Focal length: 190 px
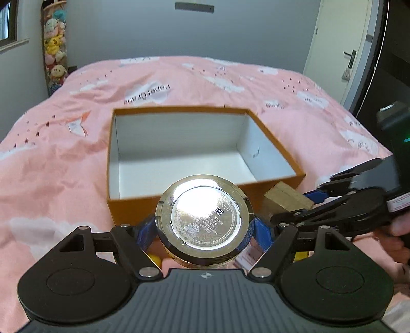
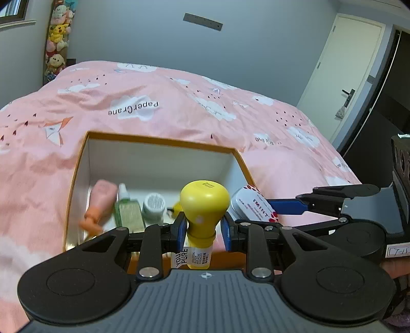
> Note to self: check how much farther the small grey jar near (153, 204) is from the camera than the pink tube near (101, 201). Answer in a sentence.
From the viewpoint, the small grey jar near (153, 204) is farther than the pink tube near (101, 201) by approximately 4.7 centimeters.
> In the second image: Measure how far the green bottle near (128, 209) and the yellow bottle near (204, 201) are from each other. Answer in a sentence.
The green bottle near (128, 209) and the yellow bottle near (204, 201) sit about 22.5 centimeters from each other.
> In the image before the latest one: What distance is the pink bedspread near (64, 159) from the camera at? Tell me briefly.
The pink bedspread near (64, 159) sits 30.8 centimeters from the camera.
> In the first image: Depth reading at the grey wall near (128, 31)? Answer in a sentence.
The grey wall near (128, 31) has a depth from the camera of 146.9 centimeters.
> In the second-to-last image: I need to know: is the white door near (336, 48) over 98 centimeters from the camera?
Yes.
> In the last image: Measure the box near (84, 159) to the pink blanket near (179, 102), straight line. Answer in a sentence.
The box near (84, 159) and the pink blanket near (179, 102) sit about 42.8 centimeters from each other.
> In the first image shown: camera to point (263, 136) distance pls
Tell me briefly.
The depth of point (263, 136) is 38.5 centimeters.
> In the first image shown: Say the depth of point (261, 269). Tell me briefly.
The camera is separated from point (261, 269) by 6.0 centimeters.
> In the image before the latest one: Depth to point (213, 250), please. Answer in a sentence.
Relative to the camera, point (213, 250) sits at a depth of 11.1 centimeters.
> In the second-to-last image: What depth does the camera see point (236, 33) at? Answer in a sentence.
From where the picture was taken, point (236, 33) is about 177.6 centimeters away.
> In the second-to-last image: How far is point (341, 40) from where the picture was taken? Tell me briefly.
The camera is separated from point (341, 40) by 146.9 centimeters.
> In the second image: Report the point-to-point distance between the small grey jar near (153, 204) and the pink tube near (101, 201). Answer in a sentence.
The distance of the small grey jar near (153, 204) from the pink tube near (101, 201) is about 9.2 centimeters.
